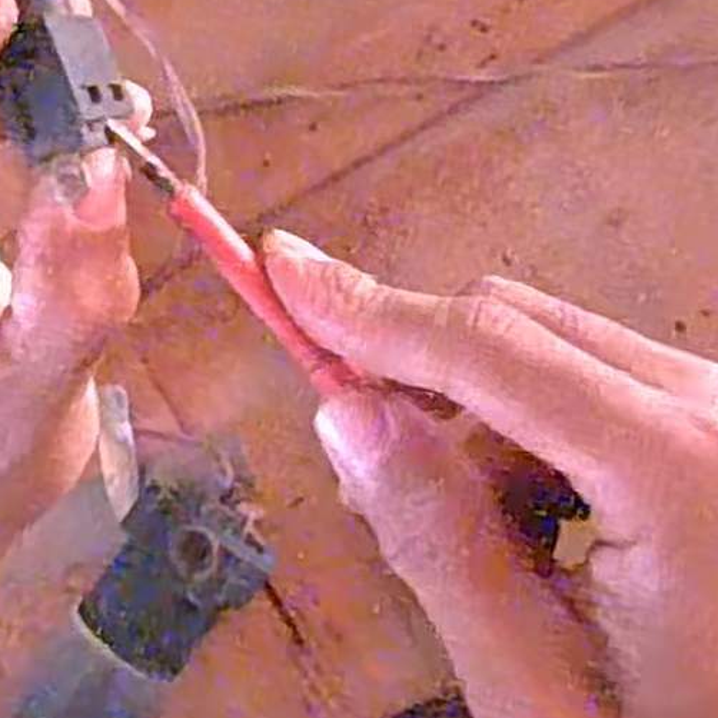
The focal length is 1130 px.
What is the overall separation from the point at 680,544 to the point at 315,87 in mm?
517

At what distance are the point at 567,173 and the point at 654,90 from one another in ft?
0.230

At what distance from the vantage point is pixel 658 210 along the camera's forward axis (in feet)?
2.177

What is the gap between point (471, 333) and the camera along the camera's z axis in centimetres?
19.4

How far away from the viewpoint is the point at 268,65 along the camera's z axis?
0.666 meters

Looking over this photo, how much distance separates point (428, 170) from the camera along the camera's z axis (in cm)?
66.8

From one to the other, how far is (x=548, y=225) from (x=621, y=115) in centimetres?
7.7

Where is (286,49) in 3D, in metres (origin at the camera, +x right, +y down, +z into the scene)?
(-0.043, -0.188, 0.665)

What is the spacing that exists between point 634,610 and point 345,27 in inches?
20.71

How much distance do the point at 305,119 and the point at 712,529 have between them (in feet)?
1.681

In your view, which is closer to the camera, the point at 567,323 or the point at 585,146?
the point at 567,323

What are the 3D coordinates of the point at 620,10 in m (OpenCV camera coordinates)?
(0.154, -0.206, 0.657)

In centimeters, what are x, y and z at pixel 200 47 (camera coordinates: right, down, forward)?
(-9.6, -19.0, 66.8)

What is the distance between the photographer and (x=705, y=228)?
0.664m

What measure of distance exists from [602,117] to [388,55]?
131mm

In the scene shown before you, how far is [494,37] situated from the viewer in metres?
0.659

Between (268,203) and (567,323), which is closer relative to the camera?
(567,323)

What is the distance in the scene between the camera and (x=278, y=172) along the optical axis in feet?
2.181

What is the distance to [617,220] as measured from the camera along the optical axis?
26.16 inches

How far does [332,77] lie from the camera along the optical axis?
660 mm
